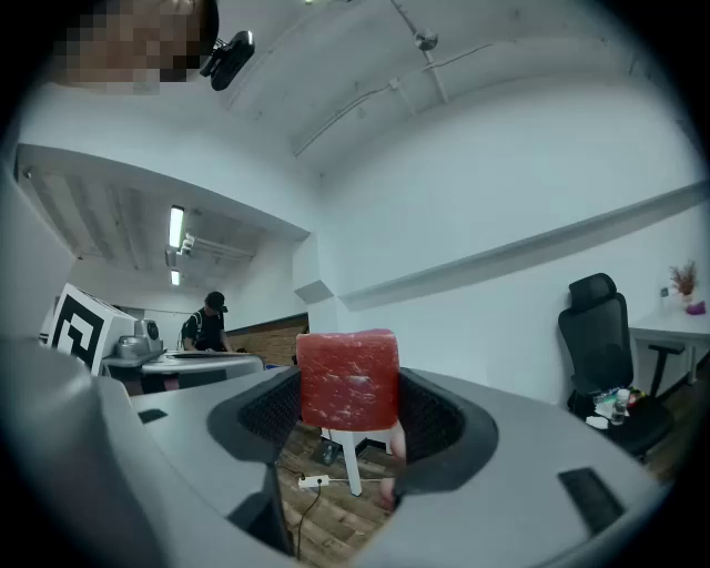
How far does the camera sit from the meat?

0.097 m

